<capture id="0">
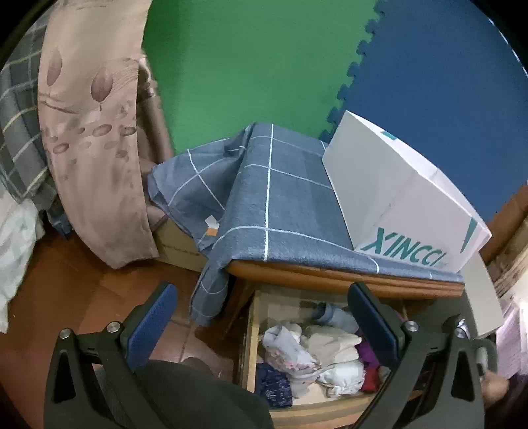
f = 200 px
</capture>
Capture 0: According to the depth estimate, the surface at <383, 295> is eight inches from the camera.
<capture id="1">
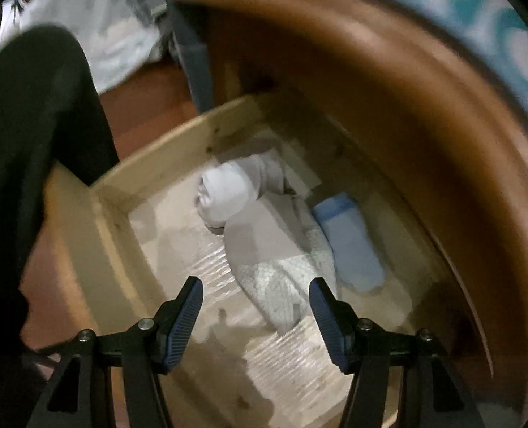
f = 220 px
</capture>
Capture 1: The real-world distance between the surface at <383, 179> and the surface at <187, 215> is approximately ten inches.
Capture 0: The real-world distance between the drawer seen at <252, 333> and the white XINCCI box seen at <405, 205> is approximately ten inches.
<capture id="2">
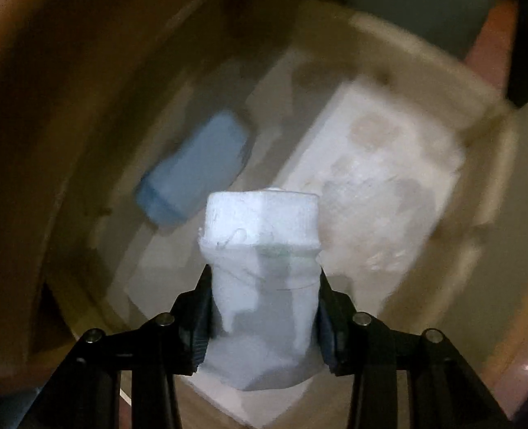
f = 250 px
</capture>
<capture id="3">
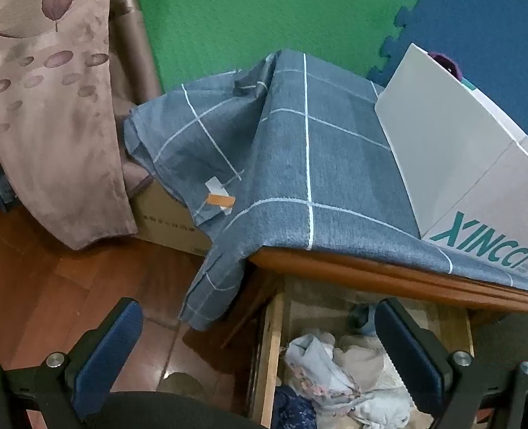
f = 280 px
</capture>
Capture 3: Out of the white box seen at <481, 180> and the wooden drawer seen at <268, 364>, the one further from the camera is the wooden drawer.
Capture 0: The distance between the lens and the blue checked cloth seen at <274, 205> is nine inches.
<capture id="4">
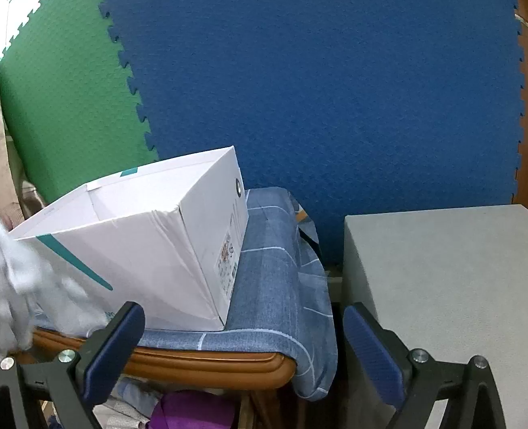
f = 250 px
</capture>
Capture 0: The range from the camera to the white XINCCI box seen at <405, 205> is six inches.
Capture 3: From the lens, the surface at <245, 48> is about nineteen inches away.
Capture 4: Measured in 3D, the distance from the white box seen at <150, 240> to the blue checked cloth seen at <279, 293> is five inches.
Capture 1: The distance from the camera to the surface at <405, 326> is eight inches.
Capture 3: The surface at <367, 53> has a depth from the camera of eighteen inches.
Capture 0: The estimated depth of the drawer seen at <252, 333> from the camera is eleven inches.
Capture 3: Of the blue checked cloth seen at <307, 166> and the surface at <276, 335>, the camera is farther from the surface at <276, 335>.
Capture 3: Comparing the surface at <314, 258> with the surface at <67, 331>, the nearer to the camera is the surface at <314, 258>.
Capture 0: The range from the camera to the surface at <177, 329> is twenty inches.
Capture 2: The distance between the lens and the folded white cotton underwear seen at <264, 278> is four inches.
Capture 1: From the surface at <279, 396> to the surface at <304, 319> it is four inches.
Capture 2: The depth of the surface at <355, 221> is seven inches.
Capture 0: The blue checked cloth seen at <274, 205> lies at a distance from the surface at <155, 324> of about seven inches.
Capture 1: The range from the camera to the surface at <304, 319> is eight inches.
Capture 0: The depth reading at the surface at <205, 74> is seventeen inches.
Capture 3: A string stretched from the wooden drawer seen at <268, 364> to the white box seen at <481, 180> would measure ten inches.
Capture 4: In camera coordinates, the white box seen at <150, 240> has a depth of six inches.
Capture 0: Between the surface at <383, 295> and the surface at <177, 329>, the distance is twenty-two inches.
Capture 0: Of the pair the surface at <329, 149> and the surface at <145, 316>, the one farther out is the surface at <329, 149>.
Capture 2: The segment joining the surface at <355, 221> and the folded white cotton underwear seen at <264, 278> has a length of five inches.
